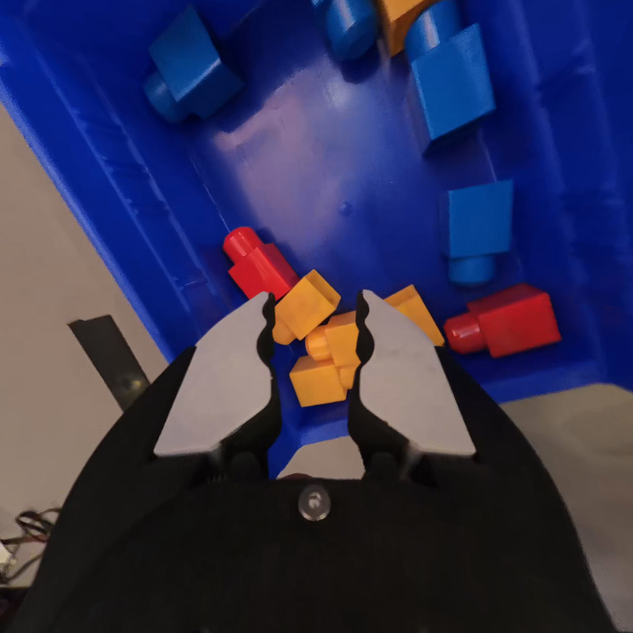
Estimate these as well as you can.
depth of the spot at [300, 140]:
0.184 meters
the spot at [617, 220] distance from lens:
0.102 meters
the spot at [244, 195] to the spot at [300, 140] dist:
0.057 meters
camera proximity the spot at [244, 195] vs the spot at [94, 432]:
the spot at [244, 195]
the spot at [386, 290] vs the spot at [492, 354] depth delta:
0.035 meters
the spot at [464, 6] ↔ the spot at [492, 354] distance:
0.187 meters
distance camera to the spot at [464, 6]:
0.132 meters
